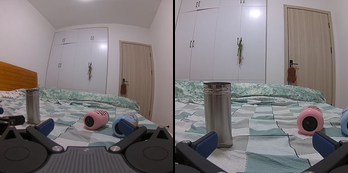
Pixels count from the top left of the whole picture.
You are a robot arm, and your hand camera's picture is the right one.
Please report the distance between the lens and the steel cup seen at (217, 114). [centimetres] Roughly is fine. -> Roughly 30 cm
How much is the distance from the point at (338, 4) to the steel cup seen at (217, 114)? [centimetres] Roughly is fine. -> Roughly 278 cm
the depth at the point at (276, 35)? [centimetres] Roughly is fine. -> Roughly 236 cm
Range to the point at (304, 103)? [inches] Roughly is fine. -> Roughly 42 in
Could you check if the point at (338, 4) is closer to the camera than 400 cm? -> Yep
